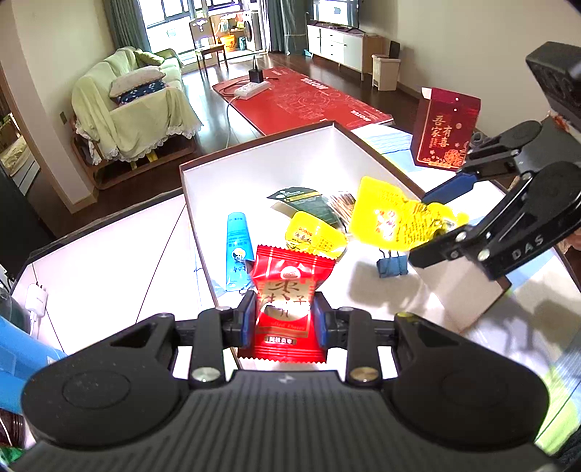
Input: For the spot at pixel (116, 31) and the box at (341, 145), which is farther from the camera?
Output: The spot at pixel (116, 31).
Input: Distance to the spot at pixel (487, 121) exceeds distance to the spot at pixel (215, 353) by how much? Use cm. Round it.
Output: ~168 centimeters.
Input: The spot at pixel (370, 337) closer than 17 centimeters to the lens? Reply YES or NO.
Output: YES.
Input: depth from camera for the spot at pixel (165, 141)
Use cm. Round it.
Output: ~194 centimeters.
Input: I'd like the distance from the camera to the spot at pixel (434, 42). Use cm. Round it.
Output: ~183 centimeters.
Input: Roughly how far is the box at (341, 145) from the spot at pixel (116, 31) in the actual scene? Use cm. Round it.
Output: ~443 centimeters.
